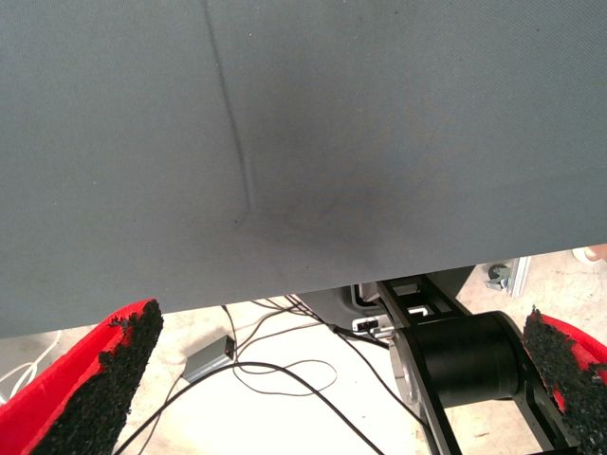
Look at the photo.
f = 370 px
Please report the distance between the lens and the spot at (477, 294). In cm, please. Digits only.
138.1
checking depth order, the spot at (302, 25) or the spot at (507, 359) nearer the camera?
spot at (302, 25)
Out of the spot at (106, 41) and the spot at (430, 99), which one is the farther away?
spot at (430, 99)
How far into the scene is the spot at (519, 266), counting from the camera? In cm, please. Digits only.
132.8
What depth would a depth sensor at the camera report for the spot at (15, 155)? In cm, please. Digits only.
20.1
Compute the norm of the vector from the spot at (430, 99) to the spot at (507, 359). In cm, please. Digits only.
43.6
Quick check: how far is the spot at (106, 41) from the spot at (519, 266)? In cm, please. Digits only.
144.9
